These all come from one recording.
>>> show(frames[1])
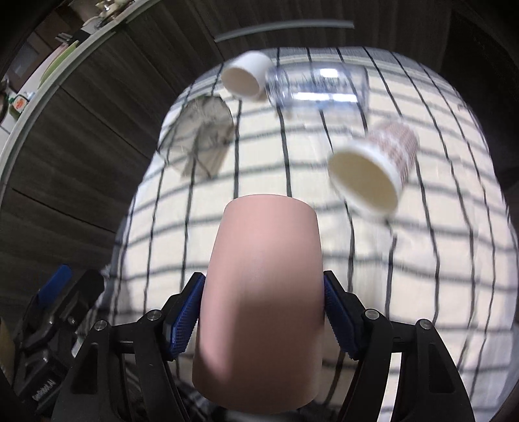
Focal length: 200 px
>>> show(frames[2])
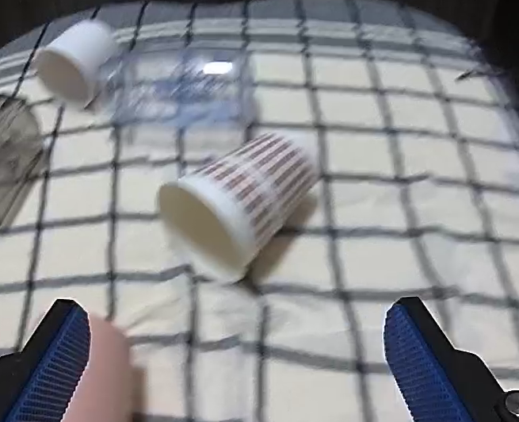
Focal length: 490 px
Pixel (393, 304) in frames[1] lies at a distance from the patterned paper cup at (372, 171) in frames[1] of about 12.1 cm.
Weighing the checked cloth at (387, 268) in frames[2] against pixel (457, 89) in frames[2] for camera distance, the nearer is the checked cloth at (387, 268) in frames[2].
